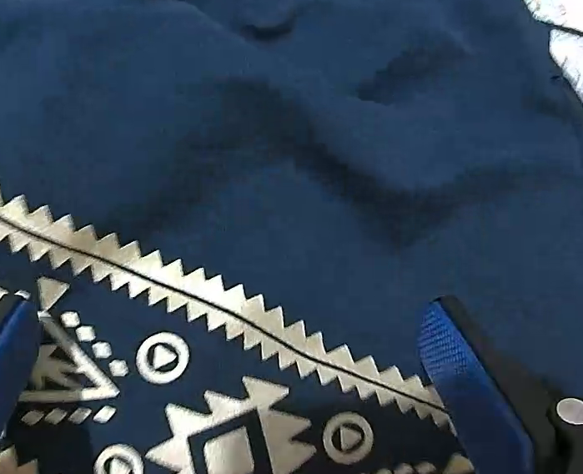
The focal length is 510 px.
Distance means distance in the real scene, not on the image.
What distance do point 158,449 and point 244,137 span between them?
0.081 metres

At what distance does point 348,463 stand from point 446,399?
32 millimetres

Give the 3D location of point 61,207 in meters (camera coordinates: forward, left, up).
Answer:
(0.115, 0.055, 0.006)

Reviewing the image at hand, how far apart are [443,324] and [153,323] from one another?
65 mm

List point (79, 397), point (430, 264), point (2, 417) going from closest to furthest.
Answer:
point (2, 417)
point (79, 397)
point (430, 264)

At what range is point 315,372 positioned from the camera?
0.119 m

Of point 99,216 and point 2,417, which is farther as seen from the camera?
point 99,216

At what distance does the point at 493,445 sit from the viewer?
0.079 metres

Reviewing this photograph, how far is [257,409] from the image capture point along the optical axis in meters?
0.114

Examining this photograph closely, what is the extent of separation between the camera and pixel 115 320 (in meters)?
0.115

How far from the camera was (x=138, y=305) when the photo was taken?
0.117 metres

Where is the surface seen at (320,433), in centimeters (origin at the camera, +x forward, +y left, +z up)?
(11.5, -0.8, -4.6)

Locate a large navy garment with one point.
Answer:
(208,117)

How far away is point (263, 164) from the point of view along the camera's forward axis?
0.134 meters

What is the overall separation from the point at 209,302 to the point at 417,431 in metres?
0.060

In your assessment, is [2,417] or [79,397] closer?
[2,417]

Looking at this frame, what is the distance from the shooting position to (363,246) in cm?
13.5

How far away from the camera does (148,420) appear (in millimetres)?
110
